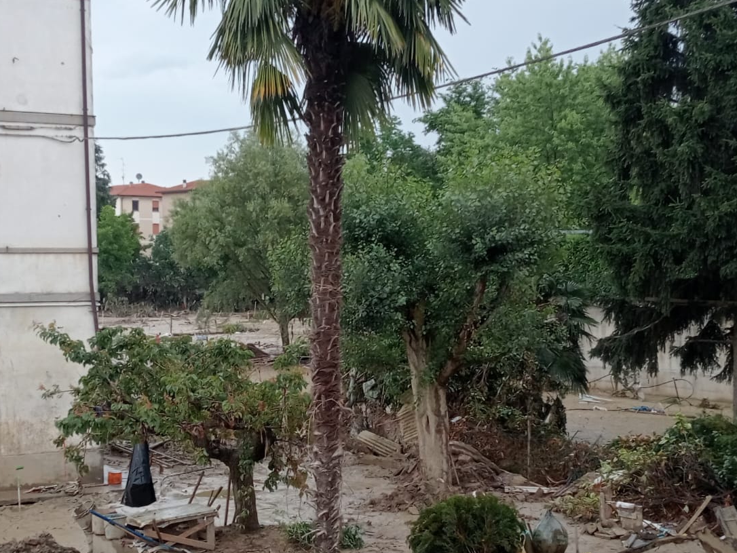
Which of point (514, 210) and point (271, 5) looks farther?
point (514, 210)

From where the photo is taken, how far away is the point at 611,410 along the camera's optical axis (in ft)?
100

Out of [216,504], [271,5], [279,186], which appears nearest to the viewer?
[271,5]

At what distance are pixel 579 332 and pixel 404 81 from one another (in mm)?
10550

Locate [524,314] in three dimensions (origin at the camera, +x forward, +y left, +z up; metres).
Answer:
(18.07, -2.60, -0.65)

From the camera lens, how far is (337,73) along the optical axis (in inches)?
483

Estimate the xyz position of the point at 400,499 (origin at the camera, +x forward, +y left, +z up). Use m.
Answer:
(17.91, -0.54, -3.75)

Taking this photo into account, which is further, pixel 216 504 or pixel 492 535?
pixel 216 504

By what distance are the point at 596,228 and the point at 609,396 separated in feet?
43.5

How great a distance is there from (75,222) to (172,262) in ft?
148

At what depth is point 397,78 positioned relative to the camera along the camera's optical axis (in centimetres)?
1279

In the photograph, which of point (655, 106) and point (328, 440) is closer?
point (328, 440)

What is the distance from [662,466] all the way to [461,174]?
6.57 m

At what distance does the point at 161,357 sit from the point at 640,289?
10747 mm

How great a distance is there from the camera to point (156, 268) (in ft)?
218

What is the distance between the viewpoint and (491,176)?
18.0 m

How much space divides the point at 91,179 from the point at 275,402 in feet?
29.5

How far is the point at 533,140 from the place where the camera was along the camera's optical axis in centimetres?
3903

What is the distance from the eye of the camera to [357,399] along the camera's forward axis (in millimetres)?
23761

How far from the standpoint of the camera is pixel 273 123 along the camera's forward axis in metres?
12.5

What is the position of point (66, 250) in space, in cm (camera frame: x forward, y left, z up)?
(1997, 568, 50)

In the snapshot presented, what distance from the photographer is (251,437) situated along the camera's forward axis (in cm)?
1358

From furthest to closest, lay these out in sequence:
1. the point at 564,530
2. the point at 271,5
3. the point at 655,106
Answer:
the point at 655,106 → the point at 564,530 → the point at 271,5
